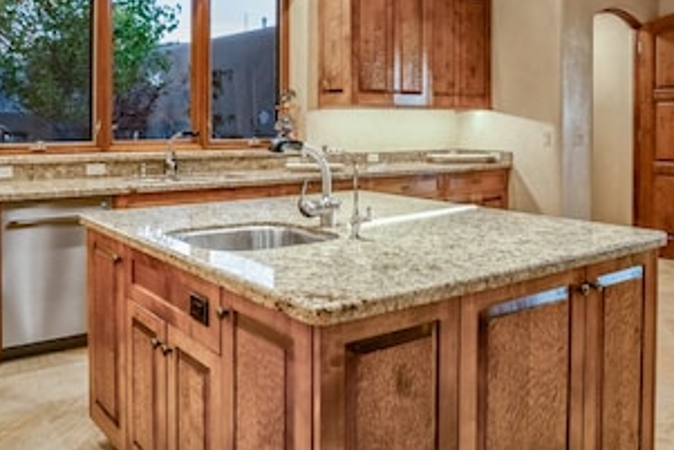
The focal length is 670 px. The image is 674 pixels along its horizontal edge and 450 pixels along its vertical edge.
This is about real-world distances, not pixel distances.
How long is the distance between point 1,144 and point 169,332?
9.07 ft

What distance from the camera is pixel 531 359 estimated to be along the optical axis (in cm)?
189

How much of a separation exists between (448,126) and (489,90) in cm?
56

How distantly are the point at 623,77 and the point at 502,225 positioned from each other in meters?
5.59

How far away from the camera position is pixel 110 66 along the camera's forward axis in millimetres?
4437

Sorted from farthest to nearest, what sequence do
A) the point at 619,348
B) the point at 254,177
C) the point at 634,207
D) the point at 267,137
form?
the point at 634,207, the point at 267,137, the point at 254,177, the point at 619,348

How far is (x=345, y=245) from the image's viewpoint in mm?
2087

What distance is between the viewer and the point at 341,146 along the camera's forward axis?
18.4ft

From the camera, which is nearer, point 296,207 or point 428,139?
point 296,207

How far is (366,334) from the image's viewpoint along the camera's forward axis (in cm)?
154

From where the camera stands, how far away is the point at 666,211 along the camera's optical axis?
6254 mm

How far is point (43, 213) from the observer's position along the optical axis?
3.62 m

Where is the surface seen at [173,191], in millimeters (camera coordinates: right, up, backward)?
(-976, 216, -4018)

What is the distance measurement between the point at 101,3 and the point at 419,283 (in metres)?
3.66

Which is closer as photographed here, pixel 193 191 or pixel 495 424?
pixel 495 424

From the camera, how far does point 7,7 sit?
4.07 m

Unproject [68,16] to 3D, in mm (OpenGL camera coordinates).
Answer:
(-1780, 1385, -4292)

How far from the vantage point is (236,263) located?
1.79 m

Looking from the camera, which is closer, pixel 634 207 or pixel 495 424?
pixel 495 424

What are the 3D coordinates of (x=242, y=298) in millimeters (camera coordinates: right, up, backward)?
(-230, -172, -1685)

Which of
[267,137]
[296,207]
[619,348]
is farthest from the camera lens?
[267,137]

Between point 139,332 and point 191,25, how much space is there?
3143 millimetres

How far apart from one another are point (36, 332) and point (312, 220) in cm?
201
